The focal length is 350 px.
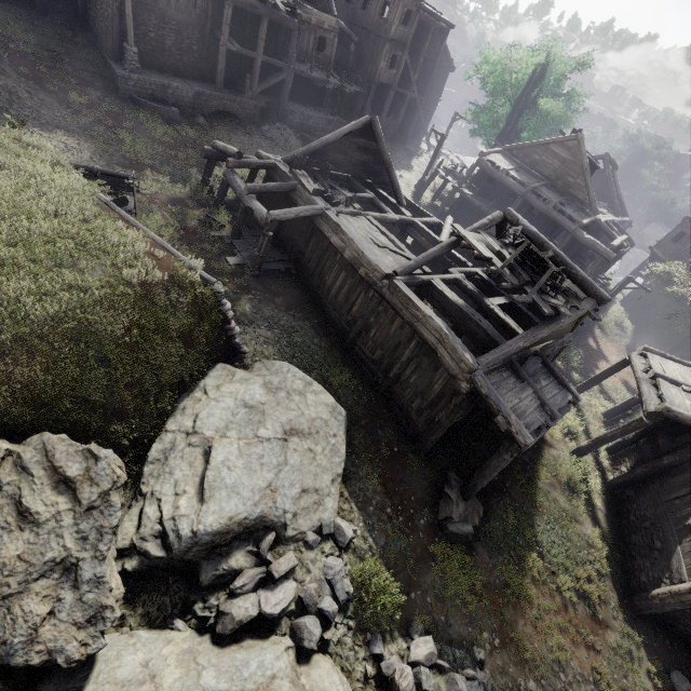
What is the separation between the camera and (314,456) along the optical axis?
9609 millimetres

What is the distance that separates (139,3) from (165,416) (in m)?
23.7

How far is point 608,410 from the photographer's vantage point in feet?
60.4

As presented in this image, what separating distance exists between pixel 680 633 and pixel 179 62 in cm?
3613

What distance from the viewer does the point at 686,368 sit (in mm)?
15406

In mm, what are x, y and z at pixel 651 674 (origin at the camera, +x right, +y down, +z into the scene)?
(9067, 9739, 10234)

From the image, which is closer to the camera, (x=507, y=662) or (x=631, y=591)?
(x=507, y=662)

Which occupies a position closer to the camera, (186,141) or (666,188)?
(186,141)

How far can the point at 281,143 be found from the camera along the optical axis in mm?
24578

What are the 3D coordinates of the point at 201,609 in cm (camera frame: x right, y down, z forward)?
(-296, 542, 709)

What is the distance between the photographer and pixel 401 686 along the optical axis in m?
7.21

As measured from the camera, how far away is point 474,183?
91.5 ft

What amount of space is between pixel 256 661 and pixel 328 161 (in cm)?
1993

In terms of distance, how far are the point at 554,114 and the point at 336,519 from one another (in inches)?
1638

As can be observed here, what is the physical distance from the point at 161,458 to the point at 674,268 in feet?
103

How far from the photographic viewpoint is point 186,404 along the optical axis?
9.45m

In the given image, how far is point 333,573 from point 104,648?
4531mm

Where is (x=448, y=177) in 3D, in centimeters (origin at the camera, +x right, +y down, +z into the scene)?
(822, -1339, 2755)

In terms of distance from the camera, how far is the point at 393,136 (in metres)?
34.5

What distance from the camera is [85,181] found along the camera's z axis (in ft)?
33.6

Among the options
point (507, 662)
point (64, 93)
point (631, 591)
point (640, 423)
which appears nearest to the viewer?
point (507, 662)

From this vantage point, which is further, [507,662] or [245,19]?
[245,19]

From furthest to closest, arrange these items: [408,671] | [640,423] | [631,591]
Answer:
[640,423], [631,591], [408,671]
